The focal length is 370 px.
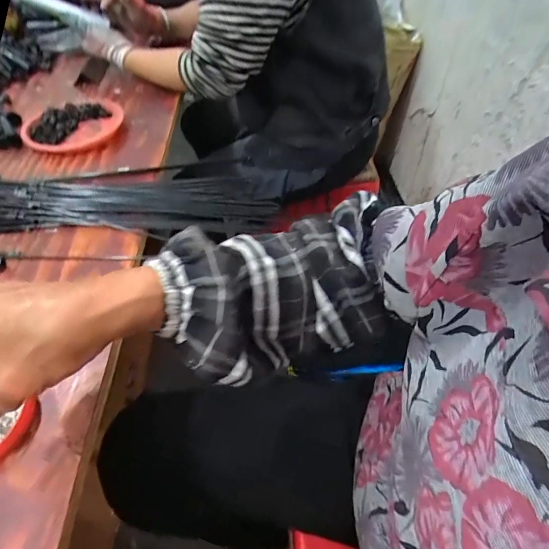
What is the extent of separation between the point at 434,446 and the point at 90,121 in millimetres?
704

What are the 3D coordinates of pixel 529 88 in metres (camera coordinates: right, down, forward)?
(0.556, -0.404, 0.798)

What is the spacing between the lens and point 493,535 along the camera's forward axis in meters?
0.170

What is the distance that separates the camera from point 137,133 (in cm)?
62.3

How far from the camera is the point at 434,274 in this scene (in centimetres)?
22.0

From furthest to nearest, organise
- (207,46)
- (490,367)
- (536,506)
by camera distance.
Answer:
(207,46)
(490,367)
(536,506)

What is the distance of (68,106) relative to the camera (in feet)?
2.130

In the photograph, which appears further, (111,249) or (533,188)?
(111,249)

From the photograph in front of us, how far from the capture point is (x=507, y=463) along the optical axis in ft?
0.565

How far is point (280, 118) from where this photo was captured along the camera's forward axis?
32.30 inches

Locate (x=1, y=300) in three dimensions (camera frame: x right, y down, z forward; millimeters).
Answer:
(-156, 15, 210)

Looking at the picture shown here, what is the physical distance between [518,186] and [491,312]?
0.083 metres

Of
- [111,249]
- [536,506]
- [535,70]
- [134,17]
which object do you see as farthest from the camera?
[134,17]

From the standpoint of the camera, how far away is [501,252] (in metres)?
0.193

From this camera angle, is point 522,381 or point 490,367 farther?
point 490,367

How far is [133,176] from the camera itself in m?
0.520

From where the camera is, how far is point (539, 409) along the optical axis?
0.164m

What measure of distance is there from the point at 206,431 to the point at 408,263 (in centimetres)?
31.4

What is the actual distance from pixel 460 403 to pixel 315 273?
12.7 cm

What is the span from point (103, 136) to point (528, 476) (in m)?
0.669

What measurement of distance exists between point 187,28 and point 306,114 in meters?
0.384

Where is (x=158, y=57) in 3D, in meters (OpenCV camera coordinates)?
(-0.228, -0.426, 0.719)

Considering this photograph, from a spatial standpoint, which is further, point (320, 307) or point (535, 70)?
point (535, 70)
